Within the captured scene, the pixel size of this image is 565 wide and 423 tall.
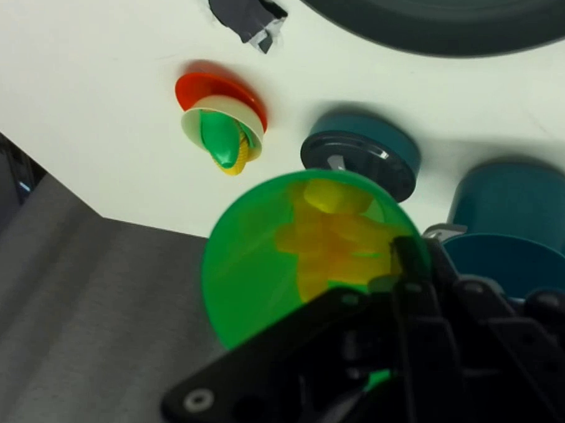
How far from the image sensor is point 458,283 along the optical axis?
0.411 feet

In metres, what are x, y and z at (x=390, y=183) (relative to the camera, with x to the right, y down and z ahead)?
(0.096, -0.025, 0.401)

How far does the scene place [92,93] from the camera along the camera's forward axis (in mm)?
541

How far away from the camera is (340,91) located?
0.380 m

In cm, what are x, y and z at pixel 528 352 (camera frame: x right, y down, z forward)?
(5.0, 2.9, 8.9)

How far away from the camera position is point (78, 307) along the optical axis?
4.517ft

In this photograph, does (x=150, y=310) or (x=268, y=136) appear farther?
(x=150, y=310)

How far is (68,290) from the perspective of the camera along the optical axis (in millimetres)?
1415

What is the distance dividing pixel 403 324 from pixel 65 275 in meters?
1.510

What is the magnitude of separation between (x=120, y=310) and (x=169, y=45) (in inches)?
41.94

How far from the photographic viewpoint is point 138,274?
1.375 meters

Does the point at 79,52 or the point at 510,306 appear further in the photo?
the point at 79,52

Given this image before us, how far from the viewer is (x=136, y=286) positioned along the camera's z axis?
135.8 centimetres

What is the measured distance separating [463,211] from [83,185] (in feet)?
2.150

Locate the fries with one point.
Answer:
(332,245)

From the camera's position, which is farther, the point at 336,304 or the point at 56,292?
the point at 56,292

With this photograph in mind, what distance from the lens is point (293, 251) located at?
0.185 m

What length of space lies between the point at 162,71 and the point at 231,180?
0.553ft
